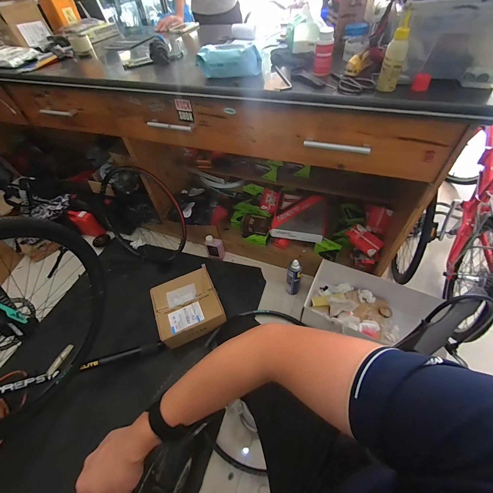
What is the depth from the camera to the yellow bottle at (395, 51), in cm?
55.2
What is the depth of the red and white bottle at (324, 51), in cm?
65.1
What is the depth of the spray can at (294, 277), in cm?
113.1
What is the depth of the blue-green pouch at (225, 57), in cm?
72.0
